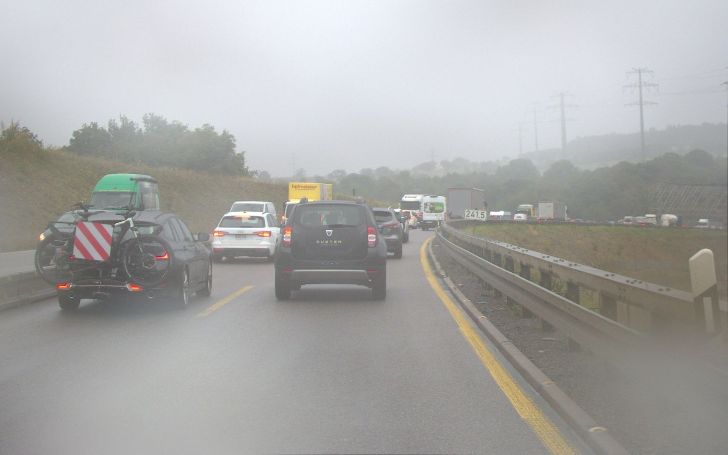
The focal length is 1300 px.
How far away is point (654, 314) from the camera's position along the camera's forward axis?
674cm

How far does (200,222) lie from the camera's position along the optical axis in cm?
1725

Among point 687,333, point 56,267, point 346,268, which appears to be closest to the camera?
point 687,333

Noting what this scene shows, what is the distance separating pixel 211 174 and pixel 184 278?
141 cm

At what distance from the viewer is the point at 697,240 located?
667 cm

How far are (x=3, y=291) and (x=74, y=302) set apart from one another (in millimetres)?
915

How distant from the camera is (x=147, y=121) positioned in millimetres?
17052

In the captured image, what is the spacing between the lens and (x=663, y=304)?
6.73 metres

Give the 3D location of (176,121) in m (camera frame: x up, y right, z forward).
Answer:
(1.32, -2.44, 17.11)

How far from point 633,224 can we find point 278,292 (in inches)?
534

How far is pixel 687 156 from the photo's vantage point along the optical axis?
667 cm

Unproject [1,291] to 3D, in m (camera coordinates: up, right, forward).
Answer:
(-0.87, -4.63, 16.71)

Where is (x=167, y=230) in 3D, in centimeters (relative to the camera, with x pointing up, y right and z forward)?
(-10, -256, 1713)

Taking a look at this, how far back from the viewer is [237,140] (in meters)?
17.3

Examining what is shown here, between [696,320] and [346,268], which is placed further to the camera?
[346,268]

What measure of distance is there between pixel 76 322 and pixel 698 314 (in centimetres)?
1167

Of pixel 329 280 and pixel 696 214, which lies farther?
pixel 329 280

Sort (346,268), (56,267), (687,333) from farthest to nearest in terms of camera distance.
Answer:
(346,268) → (56,267) → (687,333)

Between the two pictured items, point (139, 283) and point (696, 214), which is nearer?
point (696, 214)

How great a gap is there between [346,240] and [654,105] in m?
13.4

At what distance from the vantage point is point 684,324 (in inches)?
263

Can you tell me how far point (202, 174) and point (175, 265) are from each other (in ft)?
4.09

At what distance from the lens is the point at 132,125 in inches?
669
